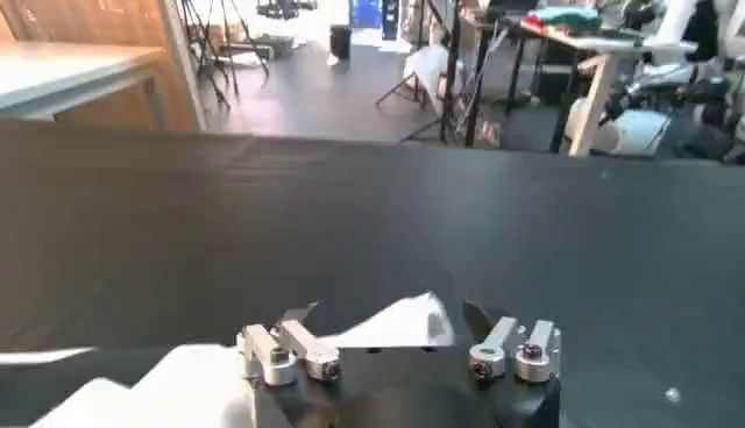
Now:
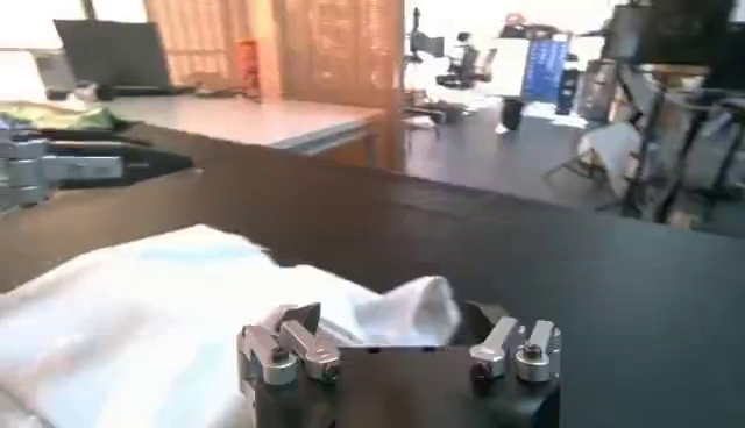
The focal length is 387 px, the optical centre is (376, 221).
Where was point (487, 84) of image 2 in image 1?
[312, 12]
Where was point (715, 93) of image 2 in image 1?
[496, 11]
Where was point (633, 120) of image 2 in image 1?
[445, 41]
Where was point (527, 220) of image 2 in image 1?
[283, 162]
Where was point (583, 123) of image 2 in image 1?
[409, 48]
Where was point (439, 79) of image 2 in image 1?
[261, 10]
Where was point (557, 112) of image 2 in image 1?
[383, 38]
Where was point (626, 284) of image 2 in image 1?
[367, 217]
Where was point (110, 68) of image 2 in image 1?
out of view
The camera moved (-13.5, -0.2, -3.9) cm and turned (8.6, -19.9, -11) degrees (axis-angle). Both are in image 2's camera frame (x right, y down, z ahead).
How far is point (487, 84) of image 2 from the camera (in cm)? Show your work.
Match in image 1: (312, 12)
Lens distortion: small
With the camera's turn undone = (312, 12) rotated by (-8.6, 19.9, 11) degrees = (481, 84)
Shift in x = 481 - 487 = -6 px, too small to triangulate
Depth by eye ≈ 637.6 cm
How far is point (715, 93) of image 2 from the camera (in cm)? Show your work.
Match in image 1: (496, 11)
Lens distortion: small
With the camera's turn undone = (496, 11) rotated by (-8.6, 19.9, 11) degrees = (694, 90)
Shift in x = 694 - 715 = -21 px
Pixels from centre = 694 - 376 = 318 px
Depth = (focal length × move right - pixels from centre × move ahead) / shift = (387 × (-13.5) - 318 × (-3.9)) / (-21) = (-5224.5 - (-1240.2)) / (-21) = -3984.3 / (-21) = 189.7 cm
